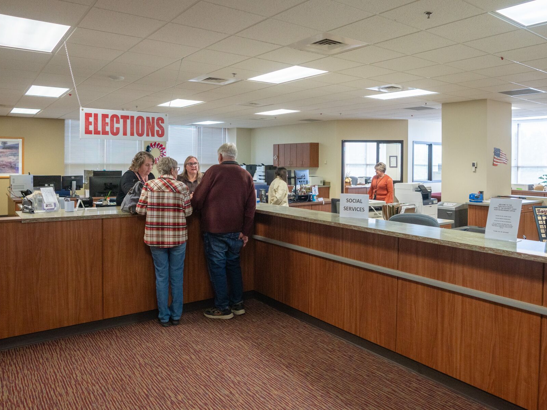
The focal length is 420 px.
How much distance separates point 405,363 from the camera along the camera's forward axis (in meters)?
2.90

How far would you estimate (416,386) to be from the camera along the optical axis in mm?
2659

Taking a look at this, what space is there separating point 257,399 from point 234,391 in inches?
6.6

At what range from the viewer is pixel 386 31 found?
3888 mm

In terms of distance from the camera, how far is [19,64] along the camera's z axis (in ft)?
16.9

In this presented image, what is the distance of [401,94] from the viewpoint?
7482 mm

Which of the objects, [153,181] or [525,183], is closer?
[153,181]

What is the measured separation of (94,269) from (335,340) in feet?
6.75

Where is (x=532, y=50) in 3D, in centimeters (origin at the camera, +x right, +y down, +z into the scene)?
(272, -162, 446)

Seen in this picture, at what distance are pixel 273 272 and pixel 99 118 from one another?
8.64ft

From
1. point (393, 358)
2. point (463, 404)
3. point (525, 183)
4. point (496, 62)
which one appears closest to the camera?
point (463, 404)

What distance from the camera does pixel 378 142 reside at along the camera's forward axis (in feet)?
37.8

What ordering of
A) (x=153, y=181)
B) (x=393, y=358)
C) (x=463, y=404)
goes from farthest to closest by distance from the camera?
1. (x=153, y=181)
2. (x=393, y=358)
3. (x=463, y=404)

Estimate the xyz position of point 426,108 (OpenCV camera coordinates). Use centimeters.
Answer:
(331, -209, 914)

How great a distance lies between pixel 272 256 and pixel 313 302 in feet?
2.24

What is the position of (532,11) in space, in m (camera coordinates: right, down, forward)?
(2.11, -1.58, 3.47)

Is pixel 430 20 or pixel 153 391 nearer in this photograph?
pixel 153 391

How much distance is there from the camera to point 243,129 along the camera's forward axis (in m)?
14.4

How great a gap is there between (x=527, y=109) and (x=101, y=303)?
31.6 ft

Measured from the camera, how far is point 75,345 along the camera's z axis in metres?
3.26

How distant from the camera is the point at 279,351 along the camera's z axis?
3.15 m

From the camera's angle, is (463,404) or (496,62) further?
(496,62)

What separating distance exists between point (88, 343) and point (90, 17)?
2682 millimetres
